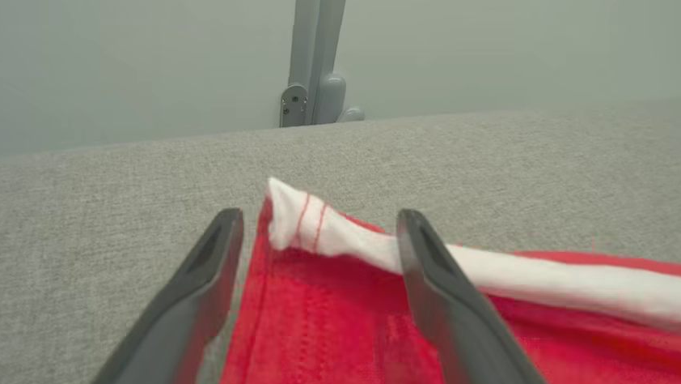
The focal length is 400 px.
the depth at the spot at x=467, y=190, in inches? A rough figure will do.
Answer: 8in
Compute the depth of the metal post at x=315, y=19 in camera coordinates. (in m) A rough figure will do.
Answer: 0.48m
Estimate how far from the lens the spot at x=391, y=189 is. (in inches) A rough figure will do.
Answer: 8in
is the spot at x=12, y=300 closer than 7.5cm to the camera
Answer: Nope
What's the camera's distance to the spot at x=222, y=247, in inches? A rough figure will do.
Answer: 3in
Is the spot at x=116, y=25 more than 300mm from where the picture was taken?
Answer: Yep
